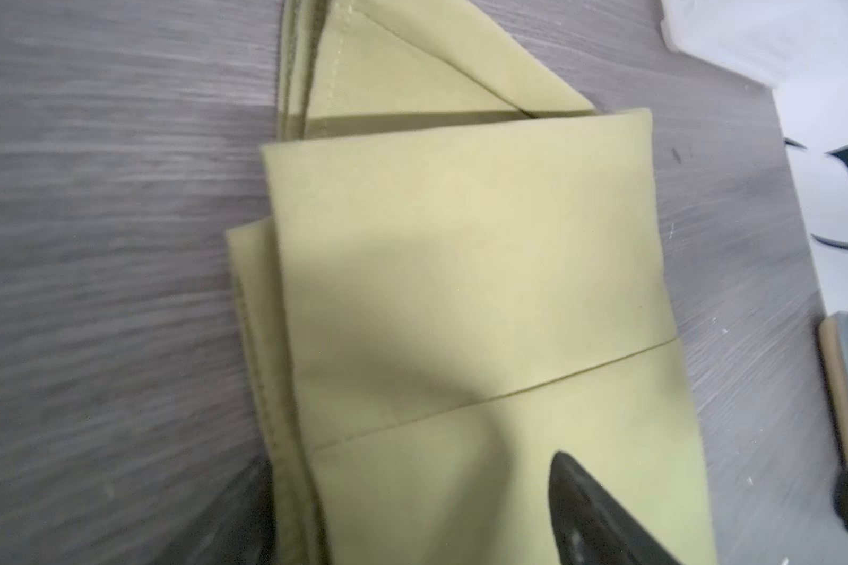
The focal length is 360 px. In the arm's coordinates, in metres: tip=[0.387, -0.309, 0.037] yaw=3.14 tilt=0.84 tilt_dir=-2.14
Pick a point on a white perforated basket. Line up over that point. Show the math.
White perforated basket: at (768, 12)
Going straight down, the gripper lands at: (366, 459)
Gap right in the picture ≈ 0.241 m
Gap up in the picture ≈ 0.227 m
Picture right, in the arm's axes = (cos(yaw), sin(yaw)) = (cos(3.14), sin(3.14)) = (-1.000, 0.002)
Picture up, in the arm's axes = (-sin(yaw), cos(yaw)) = (-0.002, -1.000)
Move = gap right × picture right + gap up × picture up = 0.241 × (-1.000, 0.002) + 0.227 × (-0.002, -1.000) = (-0.241, -0.227) m
New position = tip + move = (0.387, -0.309) + (-0.241, -0.227) = (0.146, -0.536) m
Distance to move = √((-0.241)² + (-0.227)²) = 0.331 m
Lined up to begin with (within 0.02 m)? 0.331 ≥ 0.02, so no
